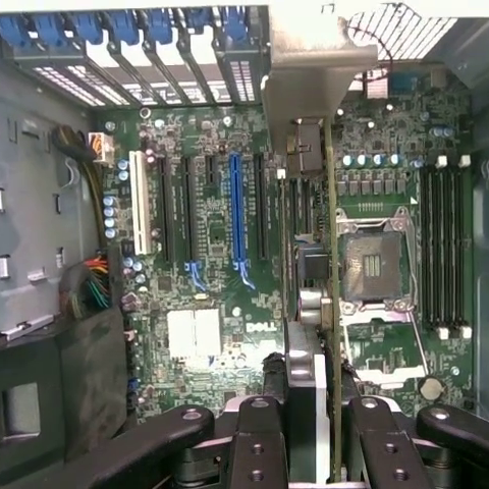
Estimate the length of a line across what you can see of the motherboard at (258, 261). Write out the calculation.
Real size ≈ 30.3 cm
Opposite edges: (124, 269), (470, 249)
Apparent size = √((470 − 124)² + (269 − 249)²) = 347 px
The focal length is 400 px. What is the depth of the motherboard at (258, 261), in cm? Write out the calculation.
Depth = focal length × real size ÷ apparent size = 400 × 30.3 ÷ 347 = 34.9 cm
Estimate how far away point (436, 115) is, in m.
0.35
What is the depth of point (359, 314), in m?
0.35
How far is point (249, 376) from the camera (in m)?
0.36
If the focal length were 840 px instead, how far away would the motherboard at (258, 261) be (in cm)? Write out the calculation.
Depth = focal length × real size ÷ apparent size = 840 × 30.3 ÷ 347 = 73.3 cm
